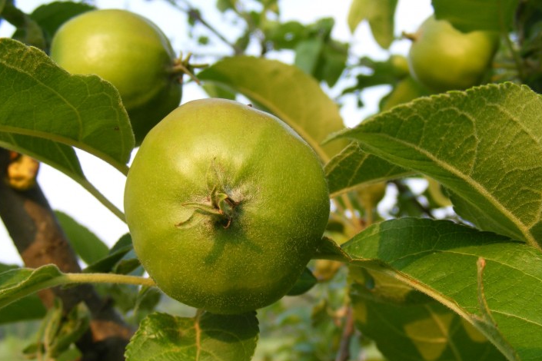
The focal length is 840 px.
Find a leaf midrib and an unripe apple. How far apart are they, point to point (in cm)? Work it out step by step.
Leaf midrib: at (467, 180), depth ≈ 23.7 cm
Unripe apple: at (450, 55), depth ≈ 40.8 cm
Offset in the image plane ≈ 7.9 cm
Depth offset = 40.8 − 23.7 = 17.1 cm
Distance = √(offset in the image plane² + depth offset²) = √(7.9² + 17.1²) = 18.8 cm
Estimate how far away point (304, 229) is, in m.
0.24
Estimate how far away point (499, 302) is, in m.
0.23
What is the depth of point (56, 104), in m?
0.26
